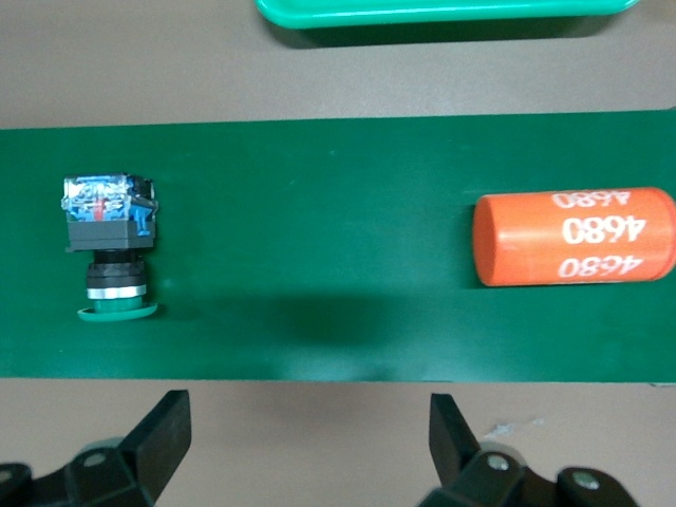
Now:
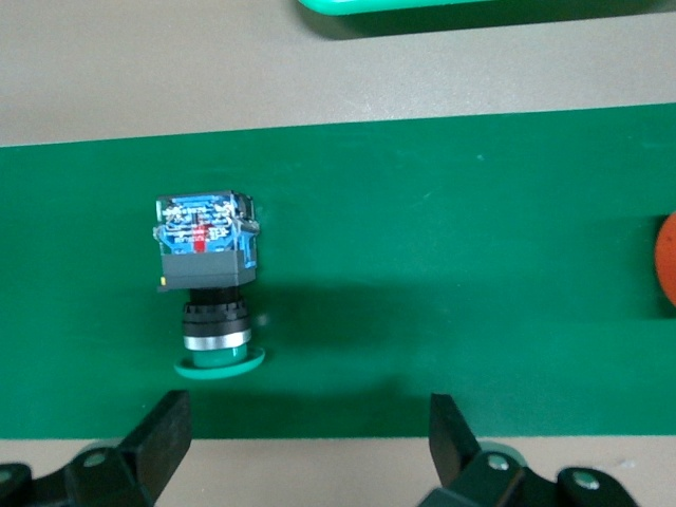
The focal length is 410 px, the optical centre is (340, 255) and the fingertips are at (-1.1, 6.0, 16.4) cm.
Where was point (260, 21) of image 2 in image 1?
[233, 31]
